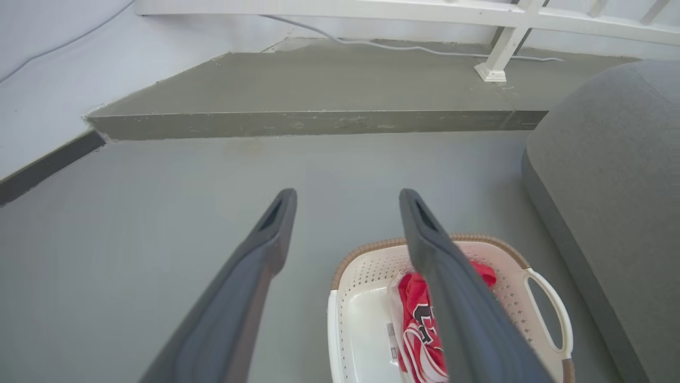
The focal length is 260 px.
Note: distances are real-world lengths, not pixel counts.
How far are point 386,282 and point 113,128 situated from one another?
0.675 meters

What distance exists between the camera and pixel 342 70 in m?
0.703

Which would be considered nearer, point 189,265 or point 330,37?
point 189,265

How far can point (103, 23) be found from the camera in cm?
46.7

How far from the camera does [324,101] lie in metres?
0.625

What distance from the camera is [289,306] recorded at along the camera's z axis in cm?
43.9

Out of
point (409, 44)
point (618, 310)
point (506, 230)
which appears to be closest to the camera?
point (618, 310)

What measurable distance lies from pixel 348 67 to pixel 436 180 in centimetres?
38.6

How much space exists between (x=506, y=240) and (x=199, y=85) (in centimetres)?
77.6

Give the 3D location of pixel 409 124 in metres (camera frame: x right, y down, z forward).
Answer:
(0.182, -0.150, 0.664)

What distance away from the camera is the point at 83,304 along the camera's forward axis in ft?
1.347

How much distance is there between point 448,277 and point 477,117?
0.707 metres

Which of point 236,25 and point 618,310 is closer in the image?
point 618,310

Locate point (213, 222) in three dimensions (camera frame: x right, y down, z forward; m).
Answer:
(-0.245, 0.079, 0.509)

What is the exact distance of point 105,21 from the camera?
466 millimetres

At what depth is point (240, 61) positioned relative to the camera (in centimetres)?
69.5

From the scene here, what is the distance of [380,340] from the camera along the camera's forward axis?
0.420 meters

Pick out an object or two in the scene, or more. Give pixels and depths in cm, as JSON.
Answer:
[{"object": "raised concrete step", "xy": [319, 85], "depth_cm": 65.8}, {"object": "laundry basket", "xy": [367, 271], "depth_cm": 43.0}, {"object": "white railing post", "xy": [496, 61], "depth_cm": 69.7}]
